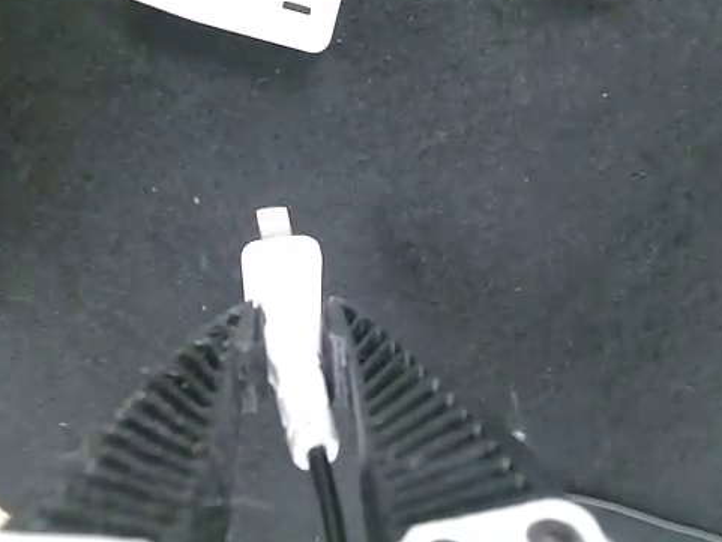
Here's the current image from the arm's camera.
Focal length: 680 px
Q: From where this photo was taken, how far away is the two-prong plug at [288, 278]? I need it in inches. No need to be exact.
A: 5 inches.
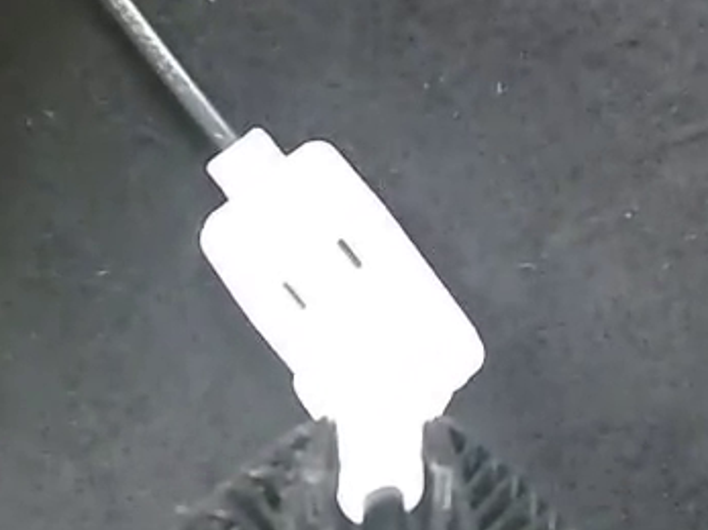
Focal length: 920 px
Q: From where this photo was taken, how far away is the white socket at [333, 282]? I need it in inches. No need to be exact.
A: 6 inches.
